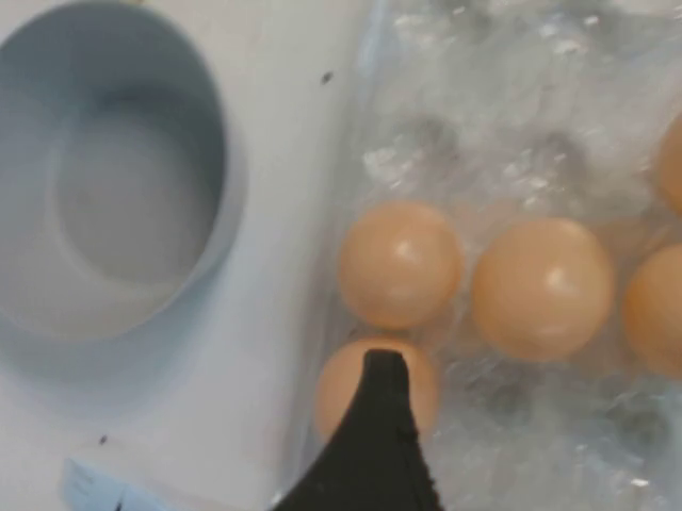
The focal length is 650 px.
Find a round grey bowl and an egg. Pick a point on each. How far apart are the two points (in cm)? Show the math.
Round grey bowl: pixel (124, 170), depth ~ 30.0 cm
Egg: pixel (544, 284), depth ~ 20.4 cm
Offset across the image ~ 17.1 cm
Depth offset = 30.0 - 20.4 = 9.6 cm
Total distance = sqrt(offset across the image**2 + depth offset**2) = sqrt(17.1**2 + 9.6**2) = 19.6 cm
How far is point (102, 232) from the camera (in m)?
0.30
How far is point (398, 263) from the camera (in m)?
0.22
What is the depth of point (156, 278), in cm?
29.4
